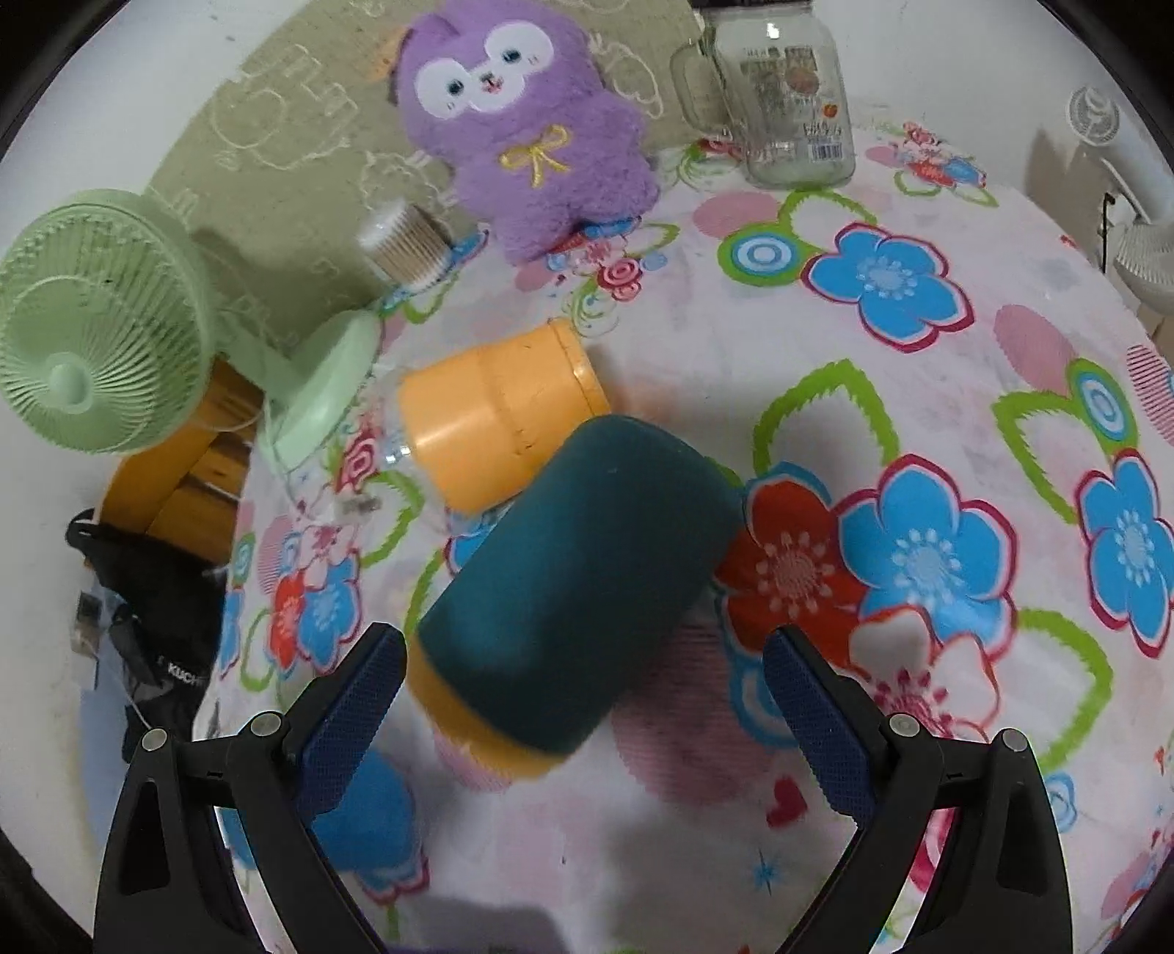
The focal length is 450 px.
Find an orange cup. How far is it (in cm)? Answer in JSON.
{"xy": [486, 415], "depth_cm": 15.6}
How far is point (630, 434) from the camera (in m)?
0.130
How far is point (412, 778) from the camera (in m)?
0.170
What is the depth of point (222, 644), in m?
0.293
